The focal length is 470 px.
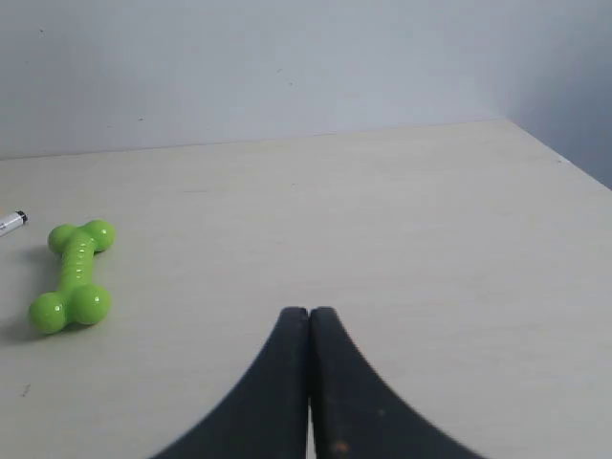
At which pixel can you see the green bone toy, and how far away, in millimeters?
[73, 275], 385 millimeters

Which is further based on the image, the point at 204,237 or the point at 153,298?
the point at 204,237

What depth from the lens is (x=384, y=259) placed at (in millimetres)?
433

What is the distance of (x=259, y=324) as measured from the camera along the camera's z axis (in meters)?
0.368

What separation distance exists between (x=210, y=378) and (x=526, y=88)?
0.606 meters

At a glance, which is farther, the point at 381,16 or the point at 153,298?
the point at 381,16

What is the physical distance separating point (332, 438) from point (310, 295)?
33.3 cm

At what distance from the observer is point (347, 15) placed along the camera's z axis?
59.9 centimetres

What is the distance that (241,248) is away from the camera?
0.457 m

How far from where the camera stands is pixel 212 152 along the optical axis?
25.50 inches

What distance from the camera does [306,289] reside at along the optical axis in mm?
402

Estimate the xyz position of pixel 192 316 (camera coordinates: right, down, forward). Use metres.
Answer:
(-0.089, 0.084, 0.379)

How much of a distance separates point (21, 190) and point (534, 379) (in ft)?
1.857

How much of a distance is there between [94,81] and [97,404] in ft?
1.431

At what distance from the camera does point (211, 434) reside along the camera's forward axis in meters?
0.066

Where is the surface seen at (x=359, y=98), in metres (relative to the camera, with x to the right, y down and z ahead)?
(0.077, -0.158, 0.664)

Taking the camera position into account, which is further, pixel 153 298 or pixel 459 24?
pixel 459 24

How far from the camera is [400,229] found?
475 mm
